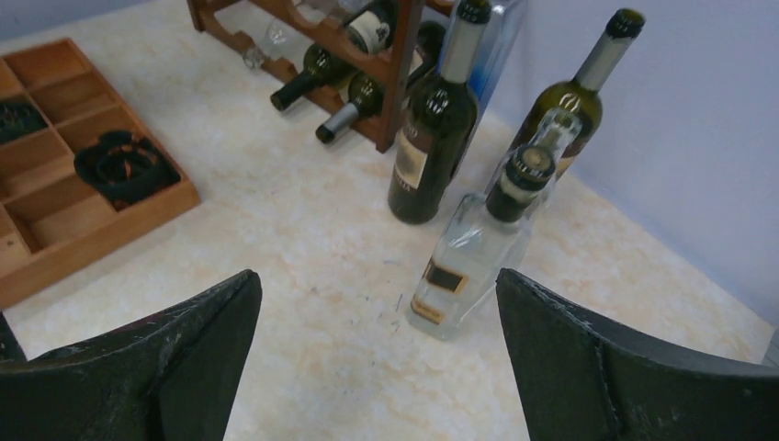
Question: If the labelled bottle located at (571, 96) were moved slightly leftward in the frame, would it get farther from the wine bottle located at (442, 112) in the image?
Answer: No

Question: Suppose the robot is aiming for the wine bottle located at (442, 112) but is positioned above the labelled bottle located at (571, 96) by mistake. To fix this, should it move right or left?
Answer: Left

